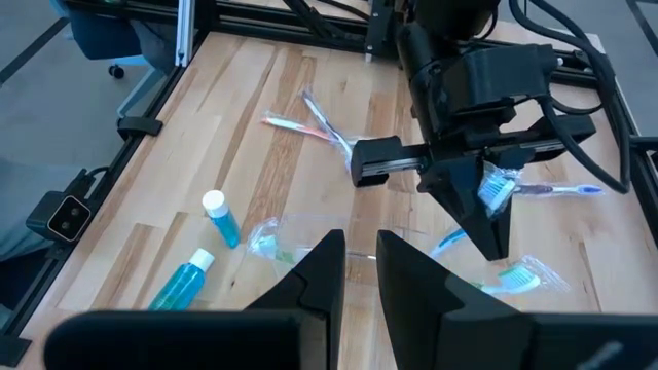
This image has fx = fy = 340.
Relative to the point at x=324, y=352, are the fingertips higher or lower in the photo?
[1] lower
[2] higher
[2] higher
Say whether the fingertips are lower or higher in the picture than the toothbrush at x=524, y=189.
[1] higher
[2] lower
[2] lower
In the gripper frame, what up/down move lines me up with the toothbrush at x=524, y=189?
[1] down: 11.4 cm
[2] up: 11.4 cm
[1] down: 11.4 cm
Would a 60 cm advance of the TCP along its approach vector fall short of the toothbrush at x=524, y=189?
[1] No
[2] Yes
[1] No
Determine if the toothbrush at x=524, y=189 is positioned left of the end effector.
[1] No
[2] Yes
[1] No
